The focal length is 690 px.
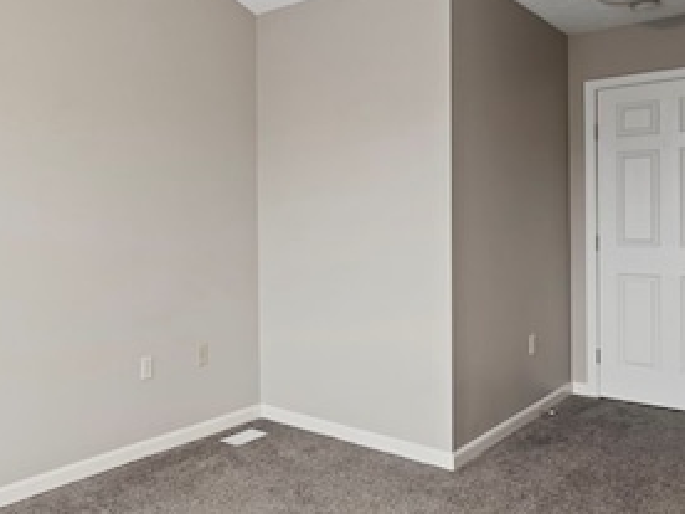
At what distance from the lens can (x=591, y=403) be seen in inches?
191

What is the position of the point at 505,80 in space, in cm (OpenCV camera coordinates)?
(82, -97, 403)

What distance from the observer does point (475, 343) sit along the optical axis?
12.2 ft

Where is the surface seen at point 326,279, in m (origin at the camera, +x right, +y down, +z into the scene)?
(-0.12, 0.12, 3.87)

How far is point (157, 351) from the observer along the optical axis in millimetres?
3442

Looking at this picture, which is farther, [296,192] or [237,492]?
[296,192]

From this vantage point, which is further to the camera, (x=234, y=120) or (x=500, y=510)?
(x=234, y=120)

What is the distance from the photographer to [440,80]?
3452mm

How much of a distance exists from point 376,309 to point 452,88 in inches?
45.4

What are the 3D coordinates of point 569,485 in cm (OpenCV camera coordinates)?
(95, 101, 345)

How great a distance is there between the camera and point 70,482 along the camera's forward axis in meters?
2.98

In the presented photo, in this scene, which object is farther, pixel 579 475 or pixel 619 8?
pixel 619 8

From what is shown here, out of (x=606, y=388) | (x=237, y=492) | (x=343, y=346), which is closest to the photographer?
(x=237, y=492)

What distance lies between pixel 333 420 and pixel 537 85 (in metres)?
2.33

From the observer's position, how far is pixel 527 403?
14.4ft

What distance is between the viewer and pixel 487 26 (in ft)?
12.5

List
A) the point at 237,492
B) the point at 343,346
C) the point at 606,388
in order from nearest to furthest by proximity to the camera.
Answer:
the point at 237,492 → the point at 343,346 → the point at 606,388

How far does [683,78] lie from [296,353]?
287 centimetres

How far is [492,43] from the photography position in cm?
388

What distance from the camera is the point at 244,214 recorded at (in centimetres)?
400

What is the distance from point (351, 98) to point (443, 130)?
21.8 inches

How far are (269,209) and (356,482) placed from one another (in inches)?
62.9

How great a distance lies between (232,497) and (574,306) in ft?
9.53
